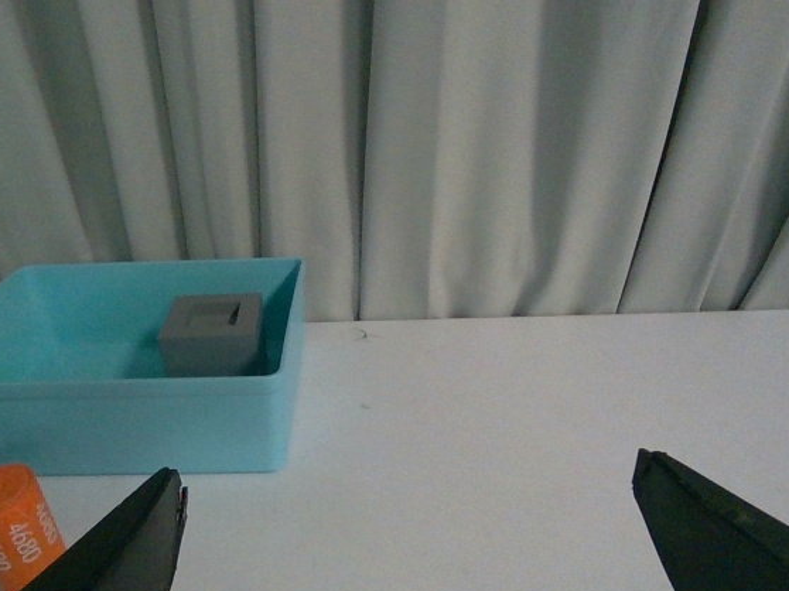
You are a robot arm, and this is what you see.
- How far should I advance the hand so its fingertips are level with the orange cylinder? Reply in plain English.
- The forward offset of the orange cylinder from the gripper's fingertips along the tool axis is 0.167 meters.
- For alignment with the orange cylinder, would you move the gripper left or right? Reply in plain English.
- With respect to the fingers, the orange cylinder is located on the left.
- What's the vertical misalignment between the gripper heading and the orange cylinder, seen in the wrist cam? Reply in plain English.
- The vertical component of the orange cylinder's offset from the gripper axis, in the wrist image, is 0.191 meters down.
